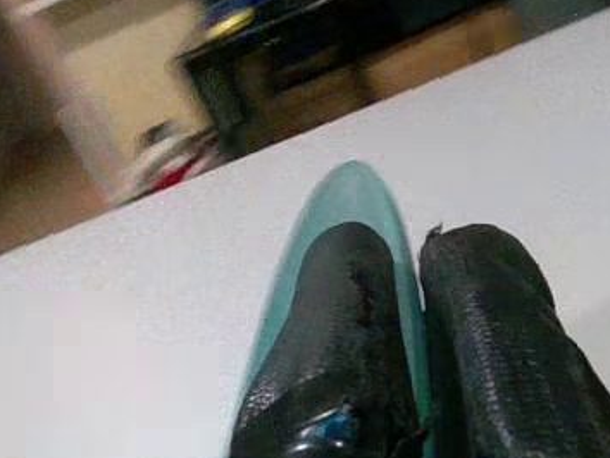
larger camera distance point 597,384 or point 19,260: point 19,260
point 435,267 depth (mm): 79
estimated 3D distance, point 597,384 to point 562,336 (mm): 7
point 552,333 observed depth (mm): 71
point 481,331 camera depth (mm): 70
depth of point 448,341 (mm): 71
